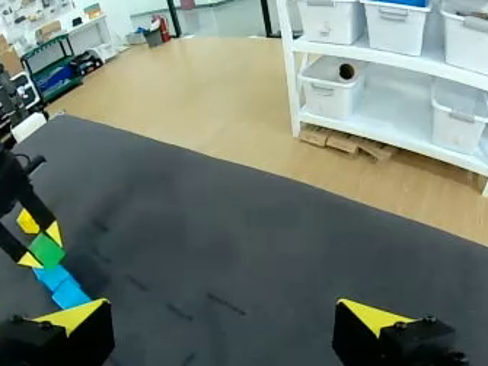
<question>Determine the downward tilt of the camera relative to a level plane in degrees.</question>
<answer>roughly 42 degrees</answer>
